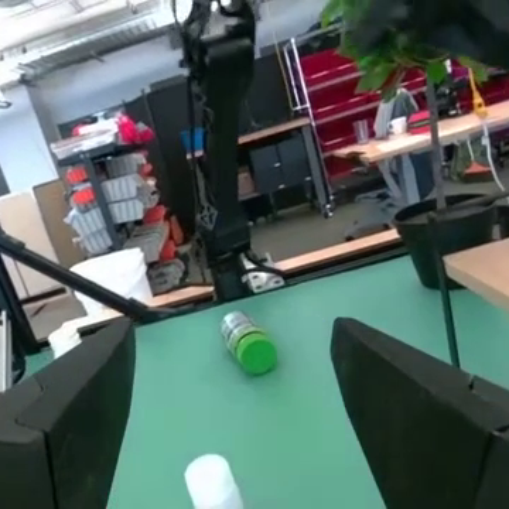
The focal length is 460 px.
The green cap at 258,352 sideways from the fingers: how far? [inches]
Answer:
Right: 2.6 inches
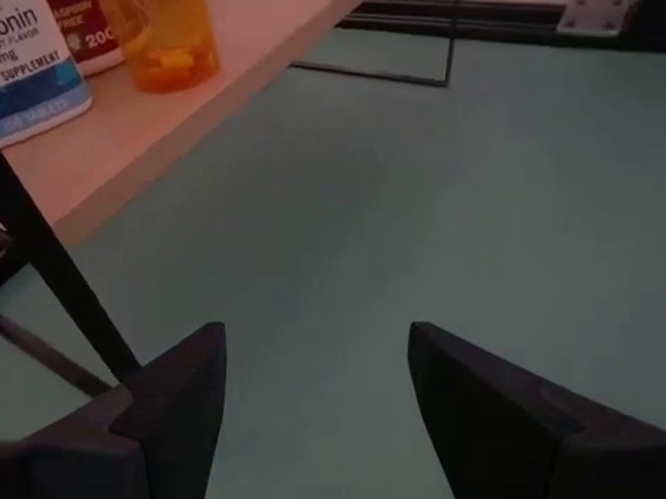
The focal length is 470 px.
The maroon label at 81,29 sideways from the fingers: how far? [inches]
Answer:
Left: 3.7 inches
